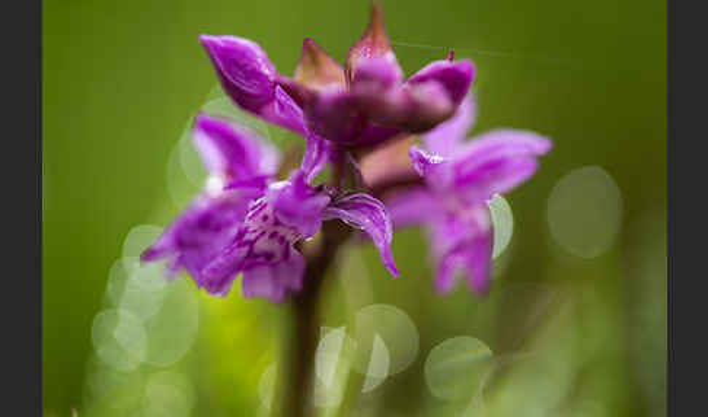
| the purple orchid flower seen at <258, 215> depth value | 92 millimeters |
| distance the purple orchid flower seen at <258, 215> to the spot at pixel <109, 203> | 36 millimeters |
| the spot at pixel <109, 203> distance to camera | 123 millimeters |
